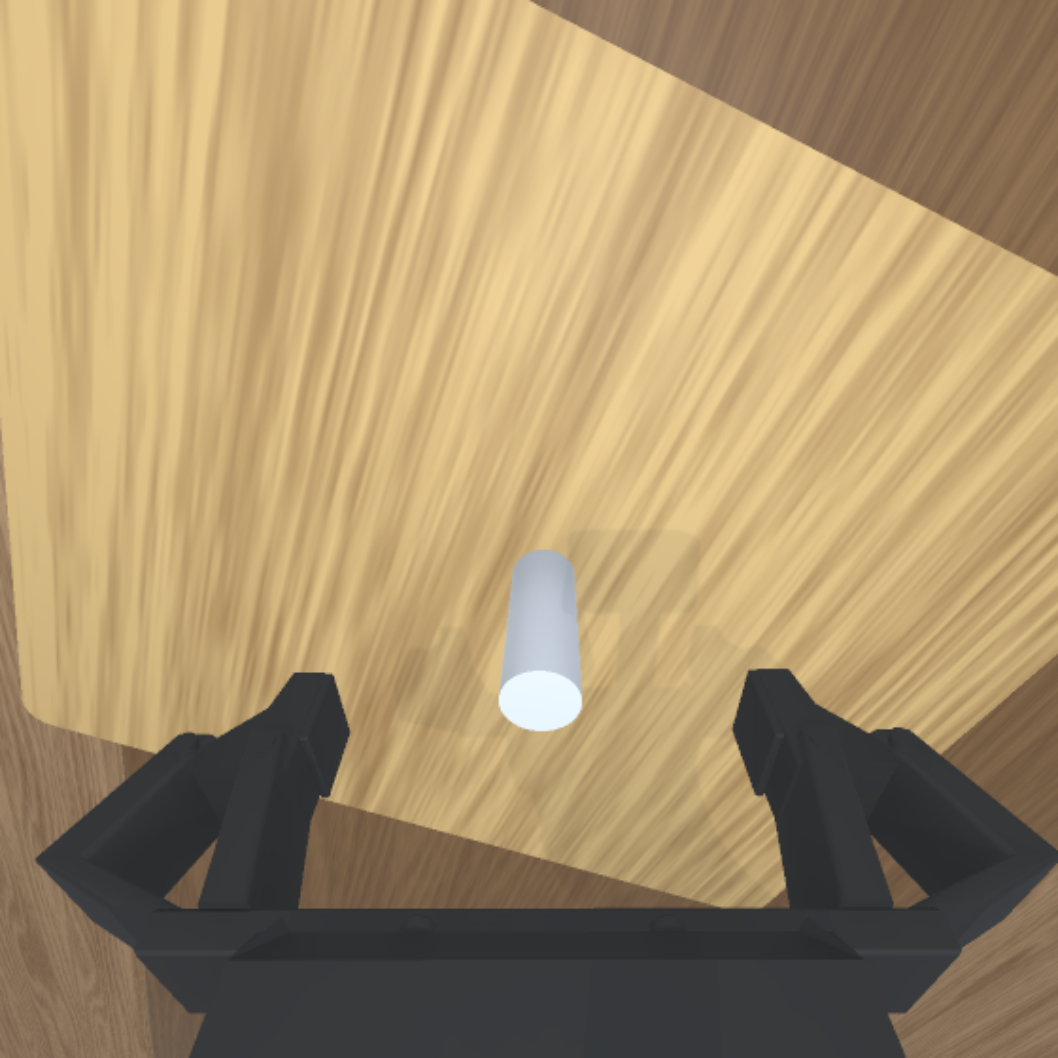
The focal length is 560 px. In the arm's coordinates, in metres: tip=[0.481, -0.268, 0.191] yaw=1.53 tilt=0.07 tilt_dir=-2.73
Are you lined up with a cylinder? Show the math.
Cylinder: at (541, 645)
Where the gripper would land: (545, 506)
Error right in the image ≈ -0.001 m
Error up in the image ≈ -0.019 m
Image right, in the arm's axes = (cos(yaw), sin(yaw)) = (cos(1.53), sin(1.53)) = (0.041, 0.999)
Image up, in the arm's axes = (-sin(yaw), cos(yaw)) = (-0.999, 0.041)
Move = error right * image right + error up * image up = -0.001 * (0.041, 0.999) + (-0.019) * (-0.999, 0.041) = (0.019, -0.002) m
Goal = tip + move = (0.481, -0.268) + (0.019, -0.002) = (0.500, -0.270) m
Length of the move = sqrt(0.019^2 + (-0.002)^2) = 0.019 m
Lined up (within 0.02 m)? 0.019 < 0.02, so yes
